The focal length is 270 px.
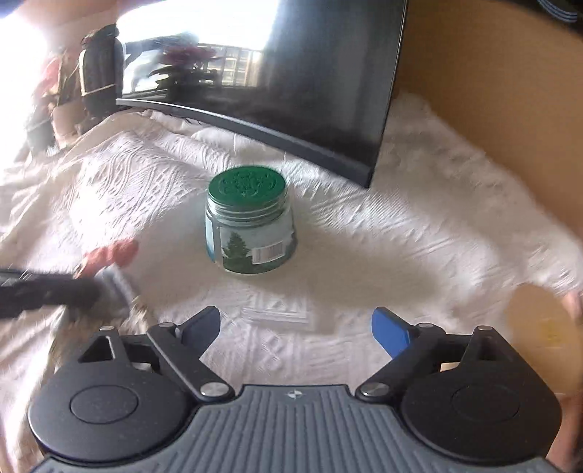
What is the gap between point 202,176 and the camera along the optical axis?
0.950ft

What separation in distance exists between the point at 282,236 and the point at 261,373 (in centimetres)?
11.1

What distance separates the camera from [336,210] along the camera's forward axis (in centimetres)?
27.7

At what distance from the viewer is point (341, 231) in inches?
10.77

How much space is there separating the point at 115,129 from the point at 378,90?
485mm

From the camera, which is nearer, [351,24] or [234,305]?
[351,24]

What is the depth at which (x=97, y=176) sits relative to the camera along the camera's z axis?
0.993 feet

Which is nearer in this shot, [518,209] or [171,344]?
[171,344]

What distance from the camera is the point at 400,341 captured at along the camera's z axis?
0.094 m

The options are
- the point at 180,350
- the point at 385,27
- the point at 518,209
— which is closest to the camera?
the point at 180,350

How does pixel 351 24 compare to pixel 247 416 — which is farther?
pixel 351 24

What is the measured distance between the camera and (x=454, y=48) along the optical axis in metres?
0.194

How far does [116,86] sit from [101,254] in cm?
68.1

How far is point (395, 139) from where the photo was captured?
0.254m

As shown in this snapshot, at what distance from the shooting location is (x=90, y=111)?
21.83 inches

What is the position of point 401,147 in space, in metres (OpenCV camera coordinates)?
(0.108, -0.102, 0.254)

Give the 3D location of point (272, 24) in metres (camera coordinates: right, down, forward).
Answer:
(-0.024, -0.212, 0.195)

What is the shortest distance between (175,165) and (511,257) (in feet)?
1.261

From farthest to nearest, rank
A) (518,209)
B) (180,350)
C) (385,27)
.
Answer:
(518,209) → (385,27) → (180,350)

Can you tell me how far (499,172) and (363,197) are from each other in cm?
15.2

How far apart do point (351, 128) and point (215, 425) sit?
0.686ft

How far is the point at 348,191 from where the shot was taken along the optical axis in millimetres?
268

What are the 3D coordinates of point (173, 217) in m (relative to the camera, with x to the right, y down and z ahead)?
(-0.124, -0.028, 0.250)
